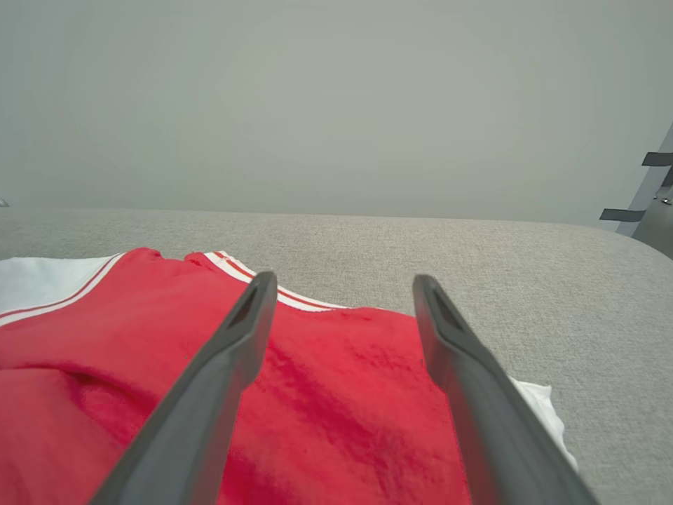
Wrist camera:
distance camera the point at (93,397)
In centimeters, please.
Answer:
around 14.7 centimetres
Which has the larger distance to the camera, the point at (263,200) or the point at (474,282)?
Answer:
the point at (263,200)
The point at (78,130) — depth, in centimeters?
Answer:
around 55.4 centimetres
Which is the far one, the point at (348,337) or the point at (510,395)?
Answer:
the point at (348,337)
What's the depth of the point at (592,368) in this frame, in centimeters?
Answer:
around 20.6 centimetres
Give an estimate of the distance between the point at (263,200) and the point at (93,397). In centimeters, please.
Answer:
around 46.0 centimetres
How far does the point at (348,337) sit from the point at (78,130), in centimeters?
Answer:
around 62.5 centimetres
how far away is the point at (474,282) from the point at (510,395)
In centimeters, please.
Answer:
around 21.7 centimetres
